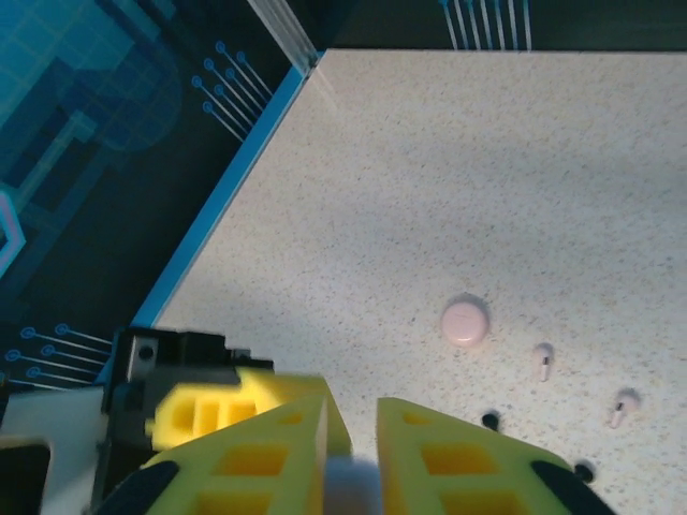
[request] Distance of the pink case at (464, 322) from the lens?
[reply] Approx. 0.440m.
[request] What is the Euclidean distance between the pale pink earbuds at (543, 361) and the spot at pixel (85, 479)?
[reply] Approx. 0.382m.
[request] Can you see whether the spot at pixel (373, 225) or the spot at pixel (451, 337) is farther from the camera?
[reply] The spot at pixel (373, 225).
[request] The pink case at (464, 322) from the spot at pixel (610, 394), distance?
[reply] Approx. 0.143m.
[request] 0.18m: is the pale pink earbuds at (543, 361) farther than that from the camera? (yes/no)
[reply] Yes.
